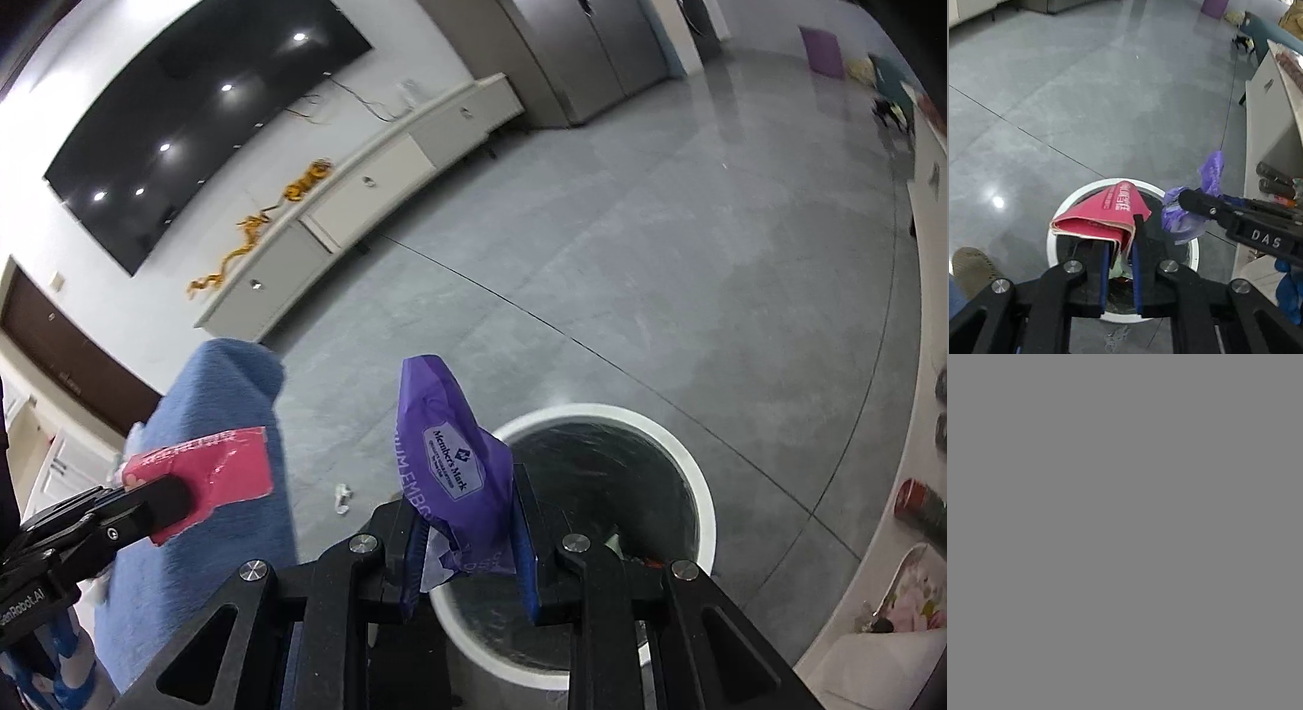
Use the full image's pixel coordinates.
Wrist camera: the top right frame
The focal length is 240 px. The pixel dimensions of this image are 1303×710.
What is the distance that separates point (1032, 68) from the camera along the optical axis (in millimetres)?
982

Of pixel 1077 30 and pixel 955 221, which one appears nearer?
pixel 955 221

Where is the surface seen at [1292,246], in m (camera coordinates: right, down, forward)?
(0.102, 0.045, 0.113)

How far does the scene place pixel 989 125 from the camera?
75.3cm

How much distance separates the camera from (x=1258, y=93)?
0.861 meters

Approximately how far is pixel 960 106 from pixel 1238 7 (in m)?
3.557

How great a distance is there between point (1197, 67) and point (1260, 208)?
4.534 feet

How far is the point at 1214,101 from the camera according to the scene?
1.142m

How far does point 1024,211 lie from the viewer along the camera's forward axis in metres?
0.624

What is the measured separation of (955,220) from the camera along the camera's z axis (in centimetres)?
54.4

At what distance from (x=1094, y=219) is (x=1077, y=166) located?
2.139ft

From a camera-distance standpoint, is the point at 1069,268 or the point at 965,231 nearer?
the point at 1069,268

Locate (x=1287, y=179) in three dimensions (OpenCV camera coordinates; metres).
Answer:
(0.565, 0.020, 0.678)

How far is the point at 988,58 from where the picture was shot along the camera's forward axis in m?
0.972

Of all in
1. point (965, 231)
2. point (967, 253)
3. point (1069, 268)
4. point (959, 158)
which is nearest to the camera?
point (1069, 268)

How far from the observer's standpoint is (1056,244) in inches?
13.96

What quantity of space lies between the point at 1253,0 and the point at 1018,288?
12.516ft

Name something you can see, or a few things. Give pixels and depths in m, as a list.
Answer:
- white-rimmed bin (1194, 253): 0.372 m
- shoe (975, 265): 0.443 m
- low white counter (1269, 131): 0.675 m
- folded pink packet (1101, 219): 0.112 m
- purple wrapper (1212, 169): 0.196 m
